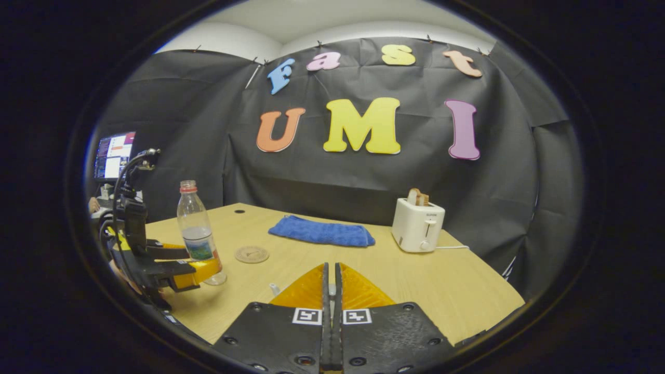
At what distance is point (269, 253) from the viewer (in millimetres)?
426

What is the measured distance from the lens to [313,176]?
0.88 meters

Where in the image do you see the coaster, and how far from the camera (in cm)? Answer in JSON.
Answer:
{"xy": [251, 254], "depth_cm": 39.9}

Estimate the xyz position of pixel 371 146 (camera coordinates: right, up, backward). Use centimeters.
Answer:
(18.7, 29.7, -73.4)

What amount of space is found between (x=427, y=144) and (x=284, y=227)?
0.70m

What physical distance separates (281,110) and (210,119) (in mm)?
660

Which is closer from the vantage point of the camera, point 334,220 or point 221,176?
point 334,220

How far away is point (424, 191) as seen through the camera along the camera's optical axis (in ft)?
2.21

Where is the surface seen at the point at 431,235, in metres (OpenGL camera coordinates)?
(0.311, -0.112, -0.453)

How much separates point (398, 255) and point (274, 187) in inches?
32.75

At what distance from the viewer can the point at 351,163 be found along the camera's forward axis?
788 mm

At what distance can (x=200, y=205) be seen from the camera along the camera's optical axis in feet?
0.76

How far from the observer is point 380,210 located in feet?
2.54

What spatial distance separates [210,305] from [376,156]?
0.82m

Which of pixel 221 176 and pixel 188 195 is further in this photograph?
pixel 221 176

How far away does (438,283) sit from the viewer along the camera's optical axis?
0.30m

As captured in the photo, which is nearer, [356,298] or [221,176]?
[356,298]

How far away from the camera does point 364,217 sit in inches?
32.11
